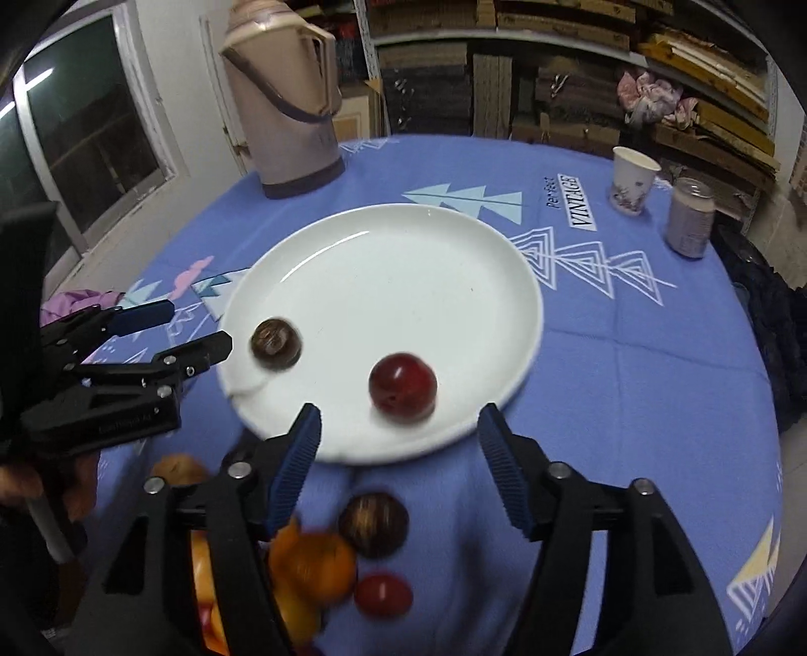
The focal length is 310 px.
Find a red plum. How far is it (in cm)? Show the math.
Location: (402, 386)
Opposite edges: (403, 353), (403, 423)
Apparent span = 423 - 353 = 70 px
Physical span ≈ 4.0 cm
Distance = focal length · physical span / apparent span = 310 · 4.0 / 70 = 17.7 cm
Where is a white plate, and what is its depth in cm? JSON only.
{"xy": [404, 263], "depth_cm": 28.8}
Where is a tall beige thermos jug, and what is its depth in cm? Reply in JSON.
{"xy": [288, 101], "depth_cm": 32.6}
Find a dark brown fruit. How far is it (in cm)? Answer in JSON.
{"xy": [276, 343], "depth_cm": 21.7}
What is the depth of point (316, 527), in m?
0.158
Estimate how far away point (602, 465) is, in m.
0.154
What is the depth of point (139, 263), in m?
0.961
